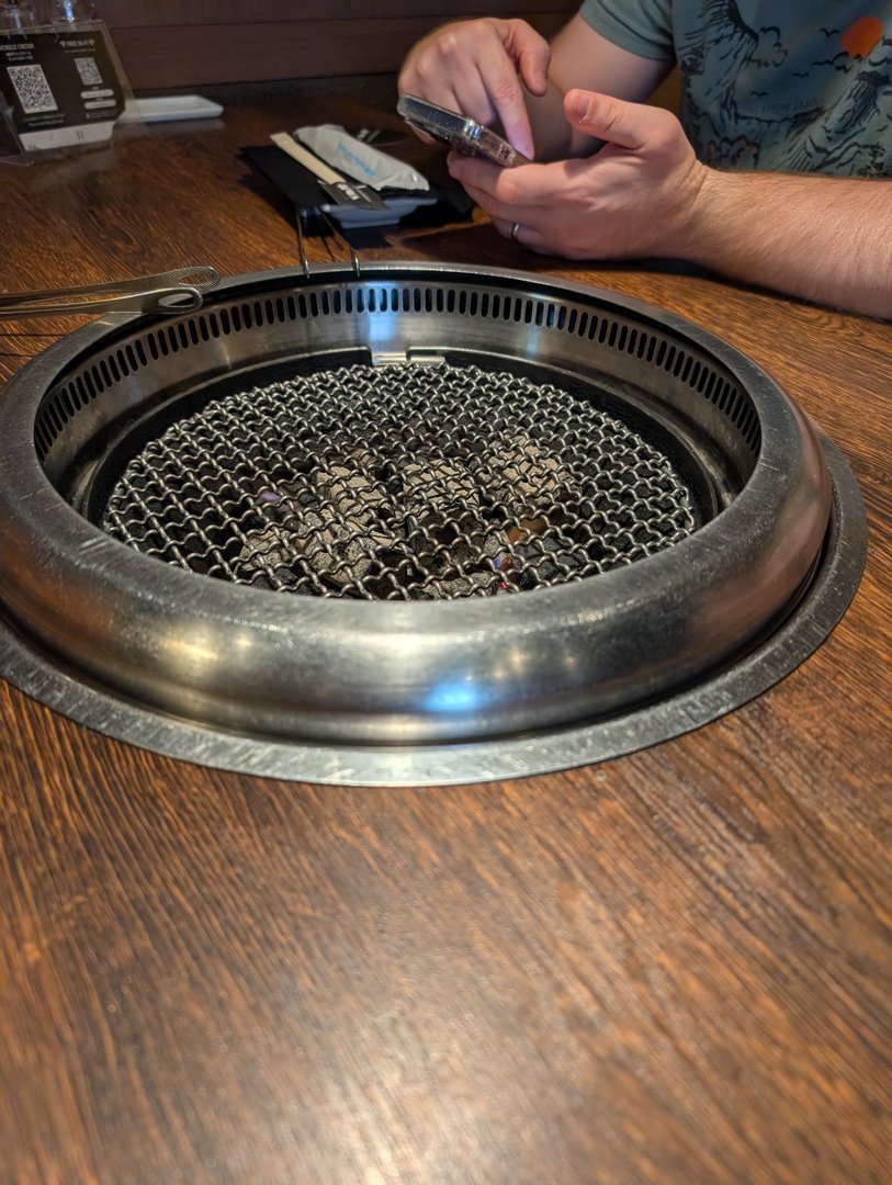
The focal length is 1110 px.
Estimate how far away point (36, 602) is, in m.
0.503
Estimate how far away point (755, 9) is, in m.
0.942
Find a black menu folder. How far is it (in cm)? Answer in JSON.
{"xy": [320, 199], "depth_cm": 82.2}
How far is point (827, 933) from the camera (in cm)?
42.5
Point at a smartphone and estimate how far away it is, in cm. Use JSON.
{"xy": [459, 132], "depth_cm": 77.8}
